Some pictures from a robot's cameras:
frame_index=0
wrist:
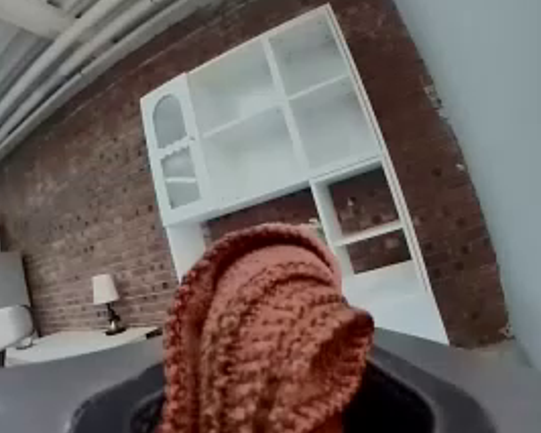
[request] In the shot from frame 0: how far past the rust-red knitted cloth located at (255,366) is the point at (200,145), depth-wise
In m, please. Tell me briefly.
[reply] The point at (200,145) sits 1.24m further back.
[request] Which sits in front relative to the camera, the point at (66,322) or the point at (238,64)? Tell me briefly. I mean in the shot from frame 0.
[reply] The nearer one is the point at (238,64).
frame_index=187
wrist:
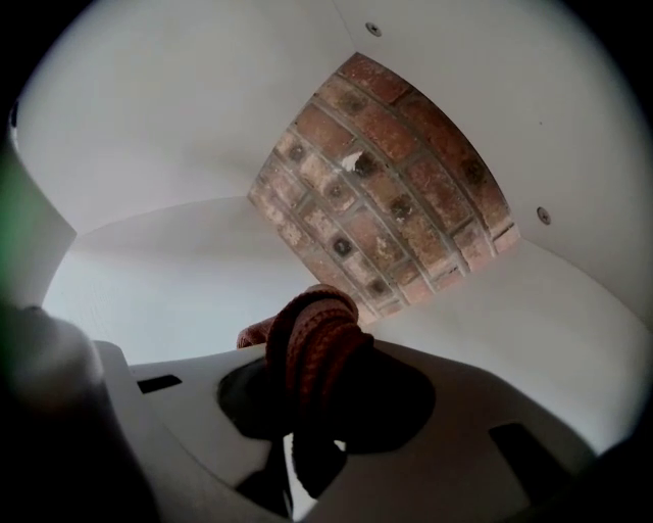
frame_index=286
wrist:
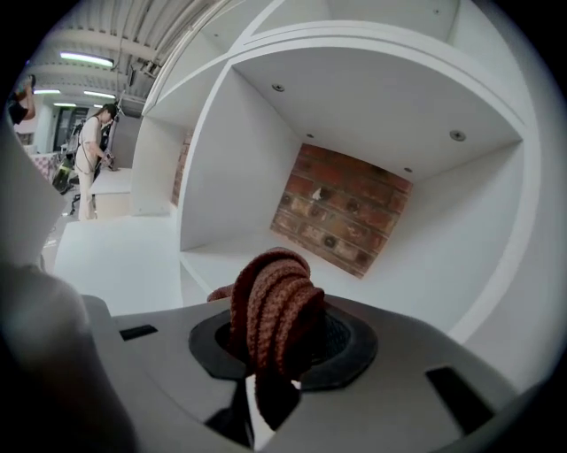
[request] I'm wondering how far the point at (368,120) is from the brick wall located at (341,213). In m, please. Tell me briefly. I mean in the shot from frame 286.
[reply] Straight line: 0.25m.
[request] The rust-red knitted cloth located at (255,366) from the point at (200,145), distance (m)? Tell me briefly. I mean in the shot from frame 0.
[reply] About 1.32m, straight-line.
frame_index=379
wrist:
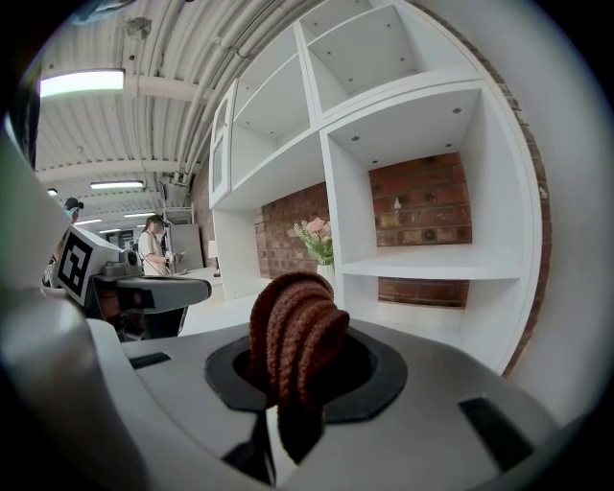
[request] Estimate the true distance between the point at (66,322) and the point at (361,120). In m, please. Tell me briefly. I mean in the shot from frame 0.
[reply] The distance is about 2.73m.
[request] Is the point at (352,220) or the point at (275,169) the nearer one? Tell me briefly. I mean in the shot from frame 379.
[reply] The nearer one is the point at (352,220).
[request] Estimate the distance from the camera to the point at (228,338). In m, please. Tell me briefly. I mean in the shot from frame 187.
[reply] The depth is 0.11m.
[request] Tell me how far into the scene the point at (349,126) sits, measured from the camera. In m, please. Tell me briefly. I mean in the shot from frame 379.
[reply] The point at (349,126) sits about 0.20m away.
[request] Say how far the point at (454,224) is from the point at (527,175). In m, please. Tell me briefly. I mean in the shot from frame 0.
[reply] Somewhere around 0.56m.
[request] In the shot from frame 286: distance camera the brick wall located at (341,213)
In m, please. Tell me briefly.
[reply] It's 0.35m away.
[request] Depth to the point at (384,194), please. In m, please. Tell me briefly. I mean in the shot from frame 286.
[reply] It's 0.29m away.
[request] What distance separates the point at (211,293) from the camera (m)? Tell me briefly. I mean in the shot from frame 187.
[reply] It's roughly 0.11m from the lens.
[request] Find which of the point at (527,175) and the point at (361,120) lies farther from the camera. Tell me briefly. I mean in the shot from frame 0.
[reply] The point at (361,120).
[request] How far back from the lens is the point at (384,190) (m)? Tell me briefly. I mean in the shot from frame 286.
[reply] Estimated at 0.29m.
